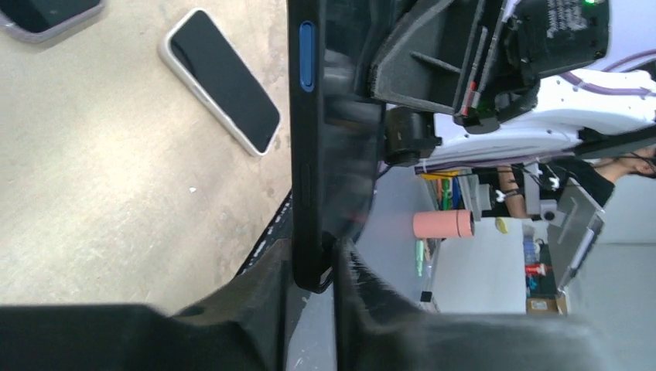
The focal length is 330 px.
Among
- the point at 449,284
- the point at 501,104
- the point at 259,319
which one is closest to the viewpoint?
the point at 259,319

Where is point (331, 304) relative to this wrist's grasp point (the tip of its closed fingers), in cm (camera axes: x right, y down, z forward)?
(0.6, 14.5, 33.7)

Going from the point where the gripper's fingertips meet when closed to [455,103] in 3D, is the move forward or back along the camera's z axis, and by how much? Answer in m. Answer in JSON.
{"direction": "forward", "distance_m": 0.042}

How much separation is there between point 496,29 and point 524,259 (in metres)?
3.113

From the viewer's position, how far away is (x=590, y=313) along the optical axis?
8.273 ft

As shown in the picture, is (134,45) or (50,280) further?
(134,45)

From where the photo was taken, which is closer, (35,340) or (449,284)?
(35,340)

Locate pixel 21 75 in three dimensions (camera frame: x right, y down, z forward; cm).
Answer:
(-19.7, -7.2, 20.8)

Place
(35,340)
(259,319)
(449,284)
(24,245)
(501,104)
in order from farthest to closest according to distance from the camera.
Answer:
1. (449,284)
2. (501,104)
3. (24,245)
4. (259,319)
5. (35,340)

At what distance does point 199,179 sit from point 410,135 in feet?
0.950

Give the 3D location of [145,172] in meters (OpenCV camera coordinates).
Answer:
(-0.154, -0.013, 0.271)

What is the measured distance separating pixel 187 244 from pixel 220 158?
9.2 centimetres

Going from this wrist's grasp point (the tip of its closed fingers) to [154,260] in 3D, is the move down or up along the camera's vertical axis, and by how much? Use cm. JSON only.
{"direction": "down", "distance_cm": 3.4}

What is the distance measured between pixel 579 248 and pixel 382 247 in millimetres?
366

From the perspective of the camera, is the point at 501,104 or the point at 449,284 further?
the point at 449,284

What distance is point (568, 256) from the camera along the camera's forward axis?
2.159ft

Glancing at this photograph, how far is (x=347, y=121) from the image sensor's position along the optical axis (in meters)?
0.134

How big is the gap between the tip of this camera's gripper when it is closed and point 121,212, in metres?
0.186

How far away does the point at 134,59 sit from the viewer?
0.271 metres

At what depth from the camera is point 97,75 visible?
0.246 metres

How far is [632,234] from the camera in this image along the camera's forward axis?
8.949 ft

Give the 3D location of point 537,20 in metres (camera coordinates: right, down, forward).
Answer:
(0.143, -0.117, 0.229)

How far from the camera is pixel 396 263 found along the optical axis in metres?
0.709

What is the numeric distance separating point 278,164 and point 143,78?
0.179 metres

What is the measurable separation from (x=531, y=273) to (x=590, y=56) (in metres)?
3.059

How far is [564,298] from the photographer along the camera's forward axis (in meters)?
2.576

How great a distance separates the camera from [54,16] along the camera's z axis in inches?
8.58
